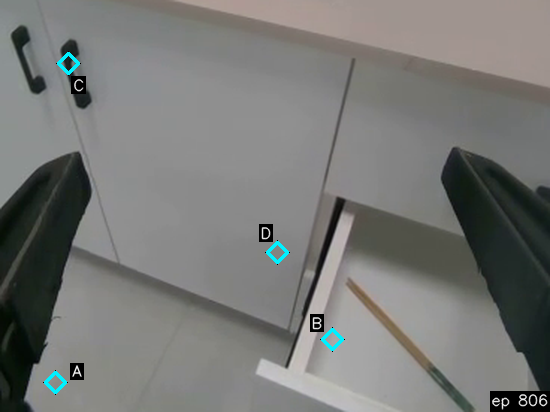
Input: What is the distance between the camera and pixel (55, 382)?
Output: roughly 36.4 inches
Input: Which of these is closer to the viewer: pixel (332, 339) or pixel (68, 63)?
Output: pixel (68, 63)
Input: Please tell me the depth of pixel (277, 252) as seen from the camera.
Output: roughly 30.1 inches
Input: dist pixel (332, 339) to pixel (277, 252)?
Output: roughly 6.1 inches
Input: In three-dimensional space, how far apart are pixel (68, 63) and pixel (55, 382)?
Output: roughly 25.9 inches
